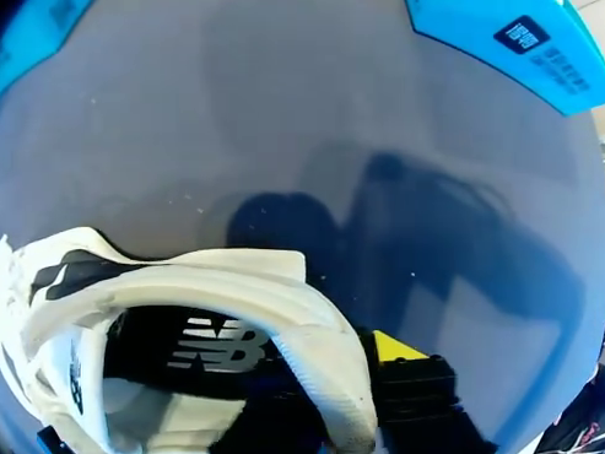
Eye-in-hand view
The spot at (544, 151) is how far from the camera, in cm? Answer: Roughly 22.3 centimetres from the viewpoint.
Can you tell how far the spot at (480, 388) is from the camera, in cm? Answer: Looks like 18.6 centimetres.
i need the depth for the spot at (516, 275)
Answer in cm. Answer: Roughly 20.0 centimetres from the viewpoint.
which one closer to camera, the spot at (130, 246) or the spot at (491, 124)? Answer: The spot at (130, 246) is nearer.
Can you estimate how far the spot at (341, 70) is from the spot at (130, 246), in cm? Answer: Roughly 20.2 centimetres.
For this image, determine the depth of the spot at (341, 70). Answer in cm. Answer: About 17.9 centimetres.
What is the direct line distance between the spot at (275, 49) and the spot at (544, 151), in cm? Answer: The distance is about 35.0 centimetres.
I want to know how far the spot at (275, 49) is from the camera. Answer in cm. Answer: Around 17.1 centimetres.
